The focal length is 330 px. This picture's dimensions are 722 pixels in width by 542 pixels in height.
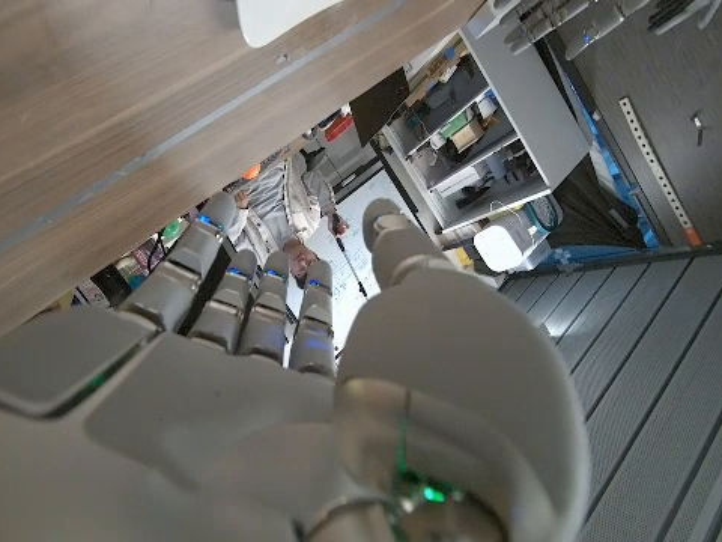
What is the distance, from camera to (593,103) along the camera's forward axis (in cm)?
185.9

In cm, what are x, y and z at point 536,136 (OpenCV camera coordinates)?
(83.4, -60.0, 172.7)

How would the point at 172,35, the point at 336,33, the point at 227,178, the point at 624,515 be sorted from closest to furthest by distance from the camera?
the point at 172,35 < the point at 336,33 < the point at 227,178 < the point at 624,515

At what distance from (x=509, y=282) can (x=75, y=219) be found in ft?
9.744

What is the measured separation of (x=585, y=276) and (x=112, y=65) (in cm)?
271.6

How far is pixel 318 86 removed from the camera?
532 millimetres

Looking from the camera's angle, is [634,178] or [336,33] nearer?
[336,33]

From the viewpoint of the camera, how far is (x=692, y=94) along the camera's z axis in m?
1.634

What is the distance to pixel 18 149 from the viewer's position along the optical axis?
8.63 inches

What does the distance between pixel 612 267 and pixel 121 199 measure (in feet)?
8.753

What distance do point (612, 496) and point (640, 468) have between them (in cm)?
13.7

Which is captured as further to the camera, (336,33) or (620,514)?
(620,514)

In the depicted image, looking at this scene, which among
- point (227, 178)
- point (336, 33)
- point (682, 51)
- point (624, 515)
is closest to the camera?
point (336, 33)

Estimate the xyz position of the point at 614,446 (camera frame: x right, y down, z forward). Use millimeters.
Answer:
(1000, 649, 1431)

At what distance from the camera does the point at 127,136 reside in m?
0.293

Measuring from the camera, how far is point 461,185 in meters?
2.260

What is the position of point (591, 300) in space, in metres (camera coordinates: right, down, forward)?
(1.377, 0.167, 2.171)

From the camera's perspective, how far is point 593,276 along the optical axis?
2.333 meters

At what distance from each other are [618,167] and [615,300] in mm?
676

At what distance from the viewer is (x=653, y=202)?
1.988 m

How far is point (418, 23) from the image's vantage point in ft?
2.033

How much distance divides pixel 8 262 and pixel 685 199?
8.442 feet
